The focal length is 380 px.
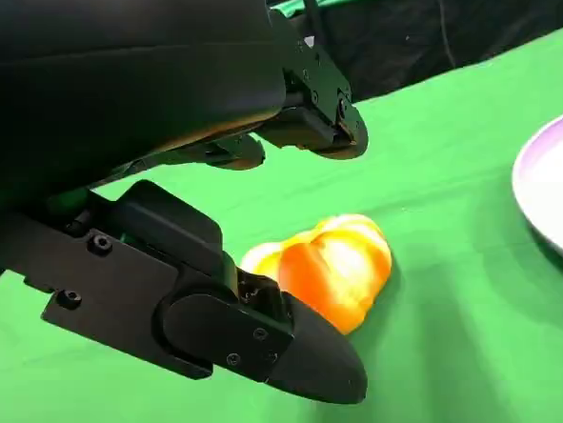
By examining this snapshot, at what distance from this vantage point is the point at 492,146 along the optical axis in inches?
12.60

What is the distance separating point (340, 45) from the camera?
2.439ft

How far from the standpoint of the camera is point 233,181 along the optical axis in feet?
1.57

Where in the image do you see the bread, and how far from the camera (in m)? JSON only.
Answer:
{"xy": [331, 270], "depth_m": 0.211}

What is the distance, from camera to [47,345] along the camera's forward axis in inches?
13.48

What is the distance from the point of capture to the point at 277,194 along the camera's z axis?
0.40 meters

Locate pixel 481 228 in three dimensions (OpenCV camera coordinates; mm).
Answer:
(136, 11, 250)

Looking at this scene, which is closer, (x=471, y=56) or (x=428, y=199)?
(x=428, y=199)

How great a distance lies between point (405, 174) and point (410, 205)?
48 mm

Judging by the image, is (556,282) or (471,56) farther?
(471,56)

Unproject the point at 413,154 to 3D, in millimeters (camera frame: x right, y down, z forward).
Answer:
(128, -55, 359)

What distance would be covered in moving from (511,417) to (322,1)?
728mm

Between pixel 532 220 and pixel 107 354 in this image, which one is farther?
pixel 107 354

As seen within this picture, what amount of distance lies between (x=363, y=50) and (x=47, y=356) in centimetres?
71.7

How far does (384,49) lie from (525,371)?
0.70 meters

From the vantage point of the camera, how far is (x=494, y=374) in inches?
6.78

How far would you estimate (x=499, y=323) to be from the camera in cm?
19.1

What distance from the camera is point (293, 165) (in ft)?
1.46
